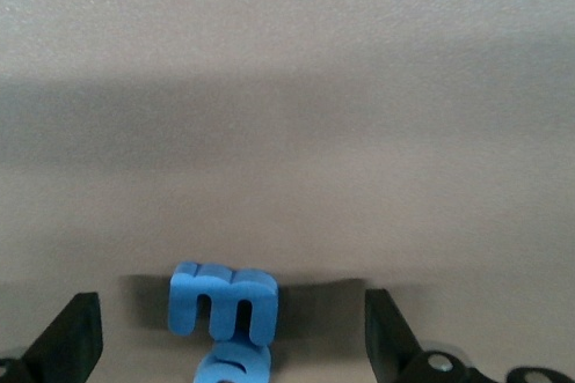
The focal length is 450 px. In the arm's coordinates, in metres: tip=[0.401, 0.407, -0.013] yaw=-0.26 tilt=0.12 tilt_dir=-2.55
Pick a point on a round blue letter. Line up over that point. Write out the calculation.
Round blue letter: pixel (233, 377)
Going straight down, the gripper lands at: (233, 296)
Error right in the image ≈ 0.002 m
Error up in the image ≈ -0.022 m
Image right, in the arm's axes = (cos(yaw), sin(yaw)) = (cos(-0.26), sin(-0.26)) = (0.966, -0.257)
Image up, in the arm's axes = (-sin(yaw), cos(yaw)) = (0.257, 0.966)
Move = error right · image right + error up · image up = 0.002 · (0.966, -0.257) + (-0.022) · (0.257, 0.966) = (-0.004, -0.022) m
Goal = tip + move = (0.401, 0.407) + (-0.004, -0.022) = (0.397, 0.385) m
Length of the move = √((-0.004)² + (-0.022)²) = 0.022 m
Lined up before the move (within 0.02 m)? 0.022 ≥ 0.02, so no
